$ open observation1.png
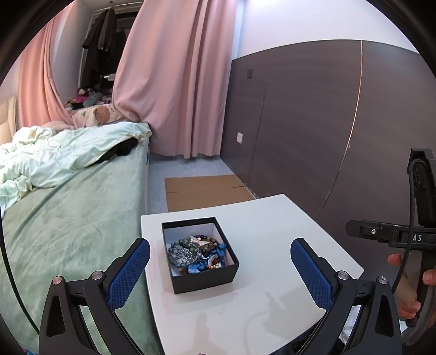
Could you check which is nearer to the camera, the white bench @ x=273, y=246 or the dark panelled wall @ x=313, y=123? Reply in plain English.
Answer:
The white bench sits closer.
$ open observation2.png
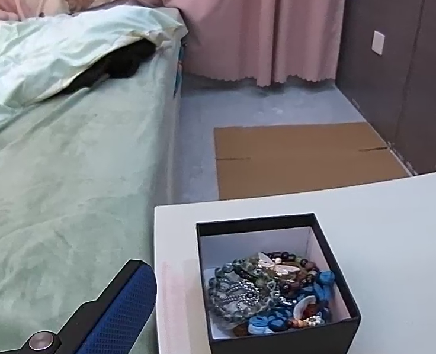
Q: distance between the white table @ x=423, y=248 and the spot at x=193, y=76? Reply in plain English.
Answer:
Around 65 in.
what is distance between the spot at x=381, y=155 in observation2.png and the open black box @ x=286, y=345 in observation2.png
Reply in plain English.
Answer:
The distance is about 47 in.
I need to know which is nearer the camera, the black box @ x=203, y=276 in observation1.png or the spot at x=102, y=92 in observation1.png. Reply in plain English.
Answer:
It looks like the black box @ x=203, y=276 in observation1.png is nearer.
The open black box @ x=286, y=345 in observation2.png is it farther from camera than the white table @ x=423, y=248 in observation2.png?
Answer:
no
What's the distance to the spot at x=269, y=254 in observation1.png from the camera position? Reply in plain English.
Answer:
Estimated at 13 in.
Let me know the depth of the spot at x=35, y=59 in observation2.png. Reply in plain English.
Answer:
27 in.
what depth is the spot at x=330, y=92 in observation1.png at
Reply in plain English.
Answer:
Its depth is about 22 in.
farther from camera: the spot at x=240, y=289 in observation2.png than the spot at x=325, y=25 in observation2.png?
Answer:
no
